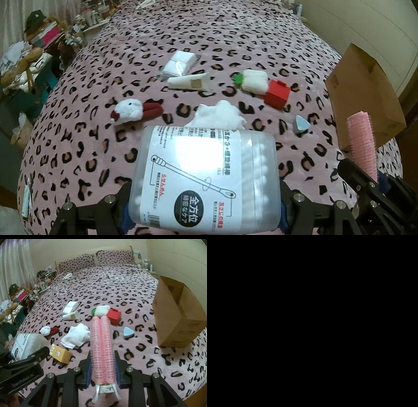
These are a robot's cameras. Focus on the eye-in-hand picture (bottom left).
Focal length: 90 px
How far would I have to move to get from the white plush toy near 46,330 to the pink hair roller clip near 102,344 in a straight line in inches? Answer: 14.7 inches
In the actual world, the red box near 114,316 is how far from the crumpled white cloth near 76,337 in inches? Answer: 6.7 inches
Of the two, the white tissue pack near 70,306 and the white pouch near 70,316, which is closest to the camera? Answer: the white pouch
Along the viewing direction, how far away is the surface at 150,316 in inches? Answer: 14.1 inches
Say which is more distant from the camera: the blue triangular tin near 128,332 or the pink hair roller clip near 102,344. Answer: the blue triangular tin
I wonder if the white plush toy near 46,330 is further away from the camera than the small tan carton near 60,354. Answer: yes
Is the separation between the surface at 163,310 and the camera under 5 inches? Answer: no
Let me check the distance from the white pouch near 70,316 to the blue triangular tin near 128,332. [inches] Answer: 11.1 inches
